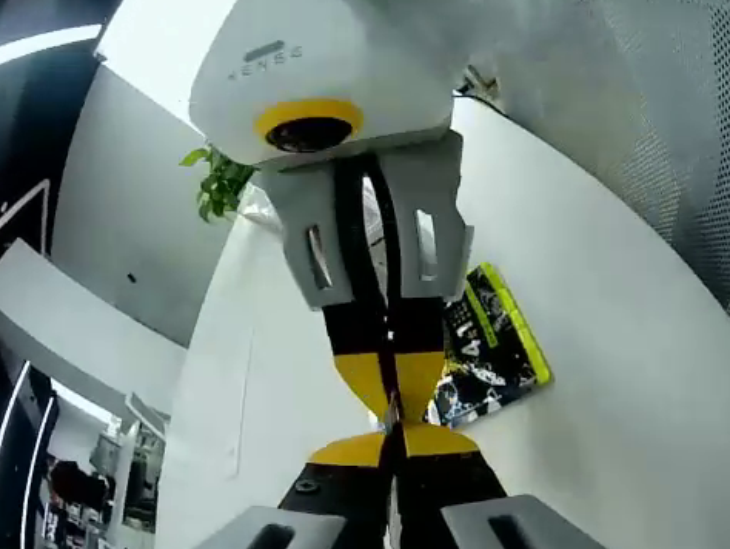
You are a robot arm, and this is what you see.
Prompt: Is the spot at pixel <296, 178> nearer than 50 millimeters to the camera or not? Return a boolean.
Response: False

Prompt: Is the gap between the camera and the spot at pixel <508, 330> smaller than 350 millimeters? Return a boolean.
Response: True

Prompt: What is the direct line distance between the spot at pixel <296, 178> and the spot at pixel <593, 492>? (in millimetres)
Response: 227

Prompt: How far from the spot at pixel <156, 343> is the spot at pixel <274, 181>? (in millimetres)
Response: 3132

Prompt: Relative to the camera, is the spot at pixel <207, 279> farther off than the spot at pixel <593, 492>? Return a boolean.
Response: True

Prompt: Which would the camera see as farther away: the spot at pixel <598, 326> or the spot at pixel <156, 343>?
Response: spot at pixel <156, 343>

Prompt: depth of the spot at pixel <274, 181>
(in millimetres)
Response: 131

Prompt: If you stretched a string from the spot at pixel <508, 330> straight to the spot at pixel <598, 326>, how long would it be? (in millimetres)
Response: 69

